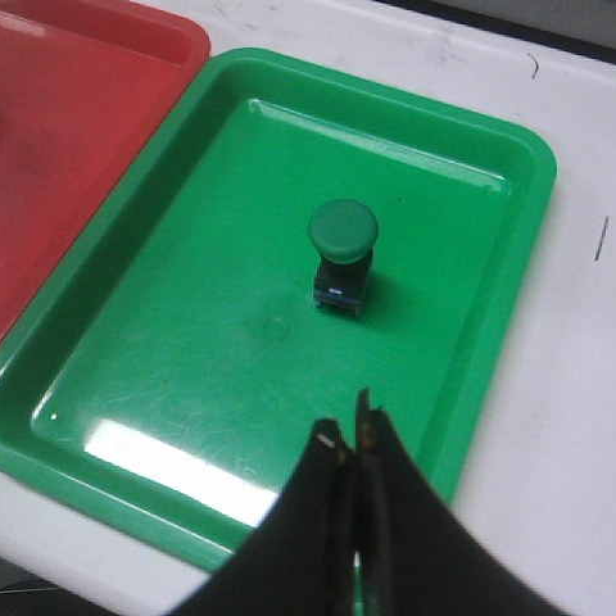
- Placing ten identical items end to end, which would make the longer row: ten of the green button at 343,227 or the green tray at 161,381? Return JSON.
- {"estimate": "the green tray"}
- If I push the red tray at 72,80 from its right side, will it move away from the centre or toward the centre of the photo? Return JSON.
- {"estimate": "away from the centre"}
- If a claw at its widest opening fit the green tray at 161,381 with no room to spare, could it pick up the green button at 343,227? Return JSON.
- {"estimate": "yes"}
